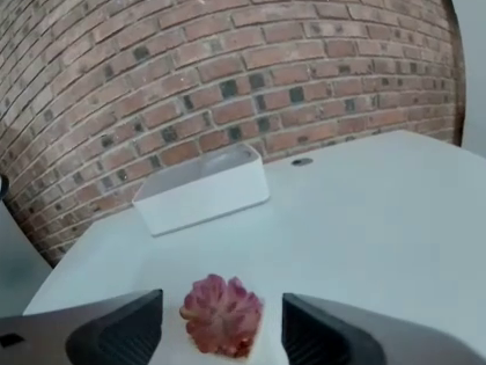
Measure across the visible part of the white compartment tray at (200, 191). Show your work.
True span ≈ 25.1 cm
Edge pixels: (136, 211), (264, 168)
Apparent span = √((264 − 136)² + (211 − 168)²) = 135 px
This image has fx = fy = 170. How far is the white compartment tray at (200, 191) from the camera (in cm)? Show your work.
Depth = focal length × true span / apparent span = 170 × 25.1 / 135 = 31.6 cm
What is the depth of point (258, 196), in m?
0.317
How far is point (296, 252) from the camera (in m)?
0.218
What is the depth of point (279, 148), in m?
0.493
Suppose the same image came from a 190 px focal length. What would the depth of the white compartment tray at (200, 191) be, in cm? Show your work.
Depth = focal length × true span / apparent span = 190 × 25.1 / 135 = 35.3 cm
